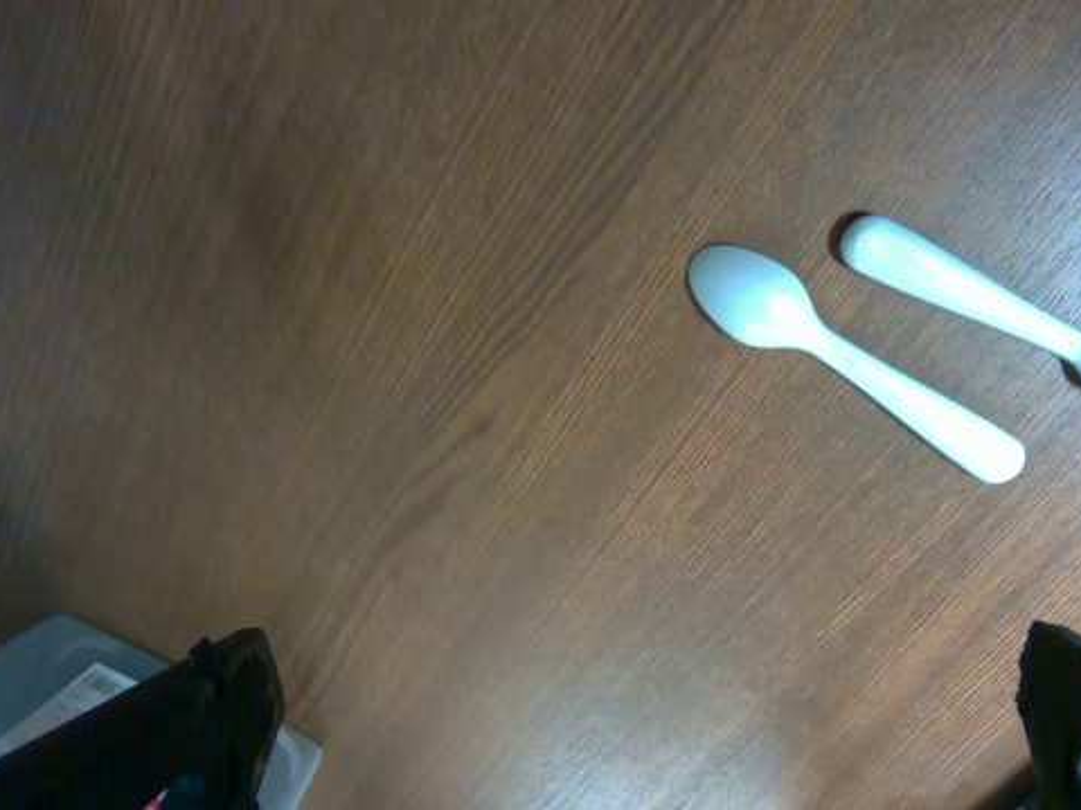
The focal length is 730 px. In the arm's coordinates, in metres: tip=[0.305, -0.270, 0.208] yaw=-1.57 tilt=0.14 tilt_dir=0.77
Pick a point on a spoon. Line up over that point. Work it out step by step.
Spoon: at (751, 293)
Going straight down, the gripper lands at: (685, 318)
Gap right in the image ≈ 0.025 m
Gap up in the image ≈ 0.013 m
Image right, in the arm's axes = (cos(yaw), sin(yaw)) = (cos(-1.57), sin(-1.57)) = (0.001, -1.000)
Image up, in the arm's axes = (-sin(yaw), cos(yaw)) = (1.000, 0.001)
Move = gap right × image right + gap up × image up = 0.025 × (0.001, -1.000) + 0.013 × (1.000, 0.001) = (0.013, -0.025) m
New position = tip + move = (0.305, -0.270) + (0.013, -0.025) = (0.318, -0.295) m
Length of the move = √(0.013² + (-0.025)²) = 0.028 m
Lined up before the move (within 0.02 m)? 0.028 ≥ 0.02, so no
